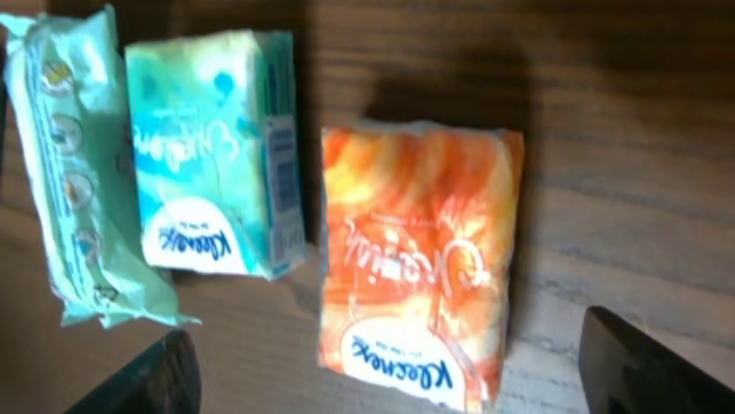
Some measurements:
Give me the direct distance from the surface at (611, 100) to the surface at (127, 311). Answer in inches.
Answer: 6.3 inches
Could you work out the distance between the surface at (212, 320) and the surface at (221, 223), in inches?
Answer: 2.5 inches
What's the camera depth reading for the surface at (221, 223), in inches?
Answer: 6.4 inches
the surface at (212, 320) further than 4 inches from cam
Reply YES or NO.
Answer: YES
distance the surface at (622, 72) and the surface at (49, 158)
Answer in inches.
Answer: 6.9 inches
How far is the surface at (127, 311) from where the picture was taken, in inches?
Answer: 7.1 inches
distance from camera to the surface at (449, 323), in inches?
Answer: 5.4 inches
